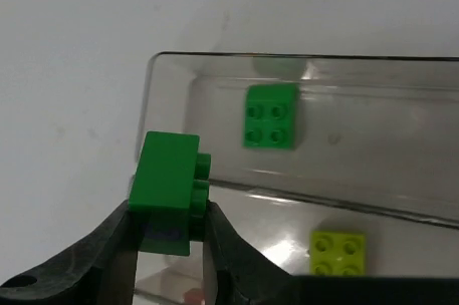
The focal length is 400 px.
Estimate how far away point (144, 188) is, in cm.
12.8
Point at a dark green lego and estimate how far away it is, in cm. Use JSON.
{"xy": [171, 185], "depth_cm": 12.9}
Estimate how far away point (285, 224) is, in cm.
27.8
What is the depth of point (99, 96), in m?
0.36
